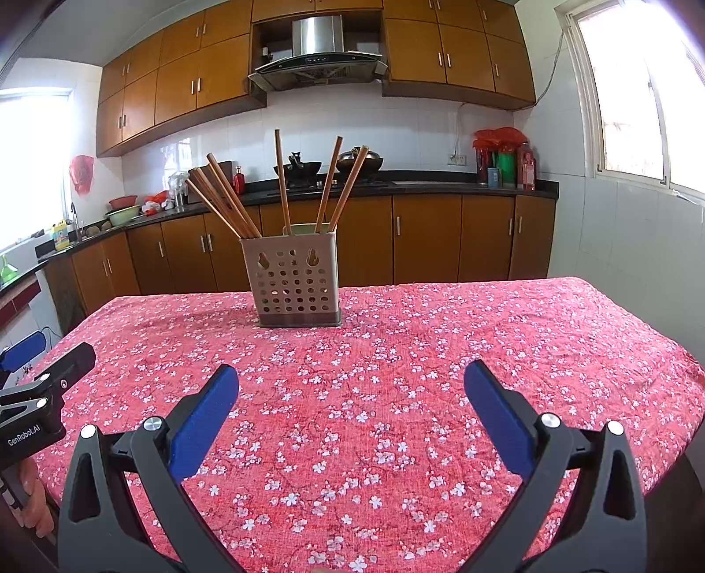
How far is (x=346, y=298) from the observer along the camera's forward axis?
0.498 metres

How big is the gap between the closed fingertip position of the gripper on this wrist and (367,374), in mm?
190

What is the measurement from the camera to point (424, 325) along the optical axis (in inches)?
15.68

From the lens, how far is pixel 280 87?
159.0cm

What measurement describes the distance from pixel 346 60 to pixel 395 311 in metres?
1.650

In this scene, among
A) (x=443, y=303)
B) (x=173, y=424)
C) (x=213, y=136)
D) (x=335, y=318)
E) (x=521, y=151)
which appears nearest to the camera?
(x=173, y=424)

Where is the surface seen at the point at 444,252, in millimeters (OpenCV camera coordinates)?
(568, -209, 1598)

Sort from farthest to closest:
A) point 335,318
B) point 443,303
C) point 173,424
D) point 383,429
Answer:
point 443,303
point 335,318
point 383,429
point 173,424

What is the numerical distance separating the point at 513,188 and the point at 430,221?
0.721 meters

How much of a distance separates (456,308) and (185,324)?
48.0 cm

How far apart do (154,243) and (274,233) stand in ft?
3.099

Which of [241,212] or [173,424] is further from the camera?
[241,212]

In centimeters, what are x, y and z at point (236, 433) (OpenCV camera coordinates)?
(-11.4, 14.4, 22.3)

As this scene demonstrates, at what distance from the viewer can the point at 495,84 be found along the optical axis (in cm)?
132.2

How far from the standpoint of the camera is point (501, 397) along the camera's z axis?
77mm

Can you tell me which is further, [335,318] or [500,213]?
[500,213]

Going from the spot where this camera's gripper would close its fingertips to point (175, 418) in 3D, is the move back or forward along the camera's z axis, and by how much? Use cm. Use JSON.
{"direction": "back", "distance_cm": 6.3}

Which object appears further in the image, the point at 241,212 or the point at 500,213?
the point at 500,213

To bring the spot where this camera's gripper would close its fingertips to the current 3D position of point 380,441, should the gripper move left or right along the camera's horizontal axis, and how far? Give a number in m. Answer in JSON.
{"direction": "right", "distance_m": 0.024}

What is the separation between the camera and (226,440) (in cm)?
21.2

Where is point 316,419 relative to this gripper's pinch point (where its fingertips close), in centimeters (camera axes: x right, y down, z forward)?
(-3.6, 9.5, 11.5)

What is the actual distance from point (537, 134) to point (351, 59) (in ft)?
4.771

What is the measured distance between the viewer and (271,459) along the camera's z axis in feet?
0.649

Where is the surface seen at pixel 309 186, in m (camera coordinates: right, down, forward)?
(-0.269, -0.634, 1.637)

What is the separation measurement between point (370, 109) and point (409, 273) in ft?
4.261

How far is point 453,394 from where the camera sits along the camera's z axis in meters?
0.261

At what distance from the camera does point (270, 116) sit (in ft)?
5.801
